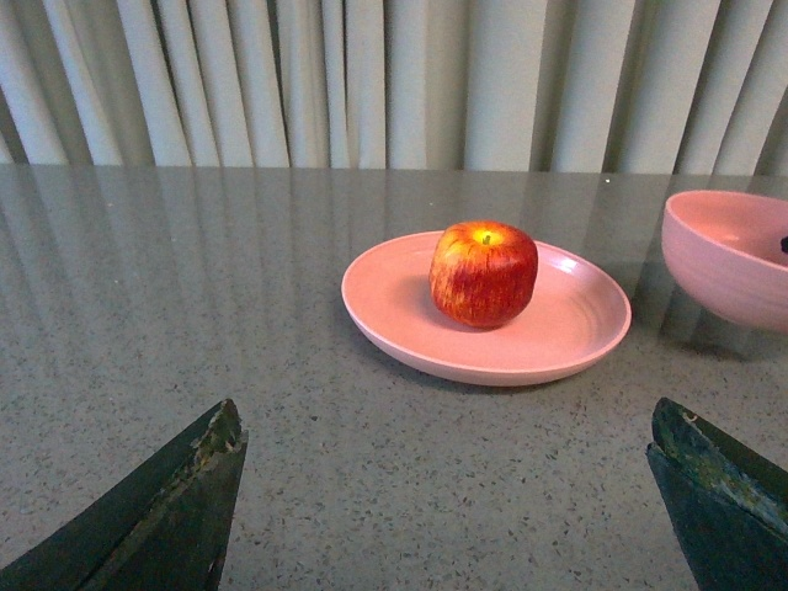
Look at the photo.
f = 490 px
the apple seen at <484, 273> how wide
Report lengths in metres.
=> That'd be about 0.068 metres.
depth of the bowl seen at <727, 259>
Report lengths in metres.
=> Approximately 0.273 metres.
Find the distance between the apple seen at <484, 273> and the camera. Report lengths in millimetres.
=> Close to 298 millimetres.
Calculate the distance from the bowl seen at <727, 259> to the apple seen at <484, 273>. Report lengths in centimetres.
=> roughly 13.4 centimetres
